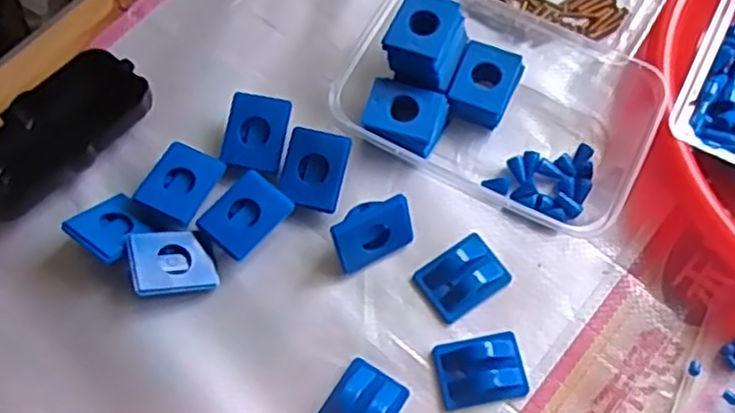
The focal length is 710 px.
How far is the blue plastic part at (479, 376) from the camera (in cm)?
36.6
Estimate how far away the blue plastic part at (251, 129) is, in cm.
40.5
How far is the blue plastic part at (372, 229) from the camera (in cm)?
38.5
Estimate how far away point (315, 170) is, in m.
0.392
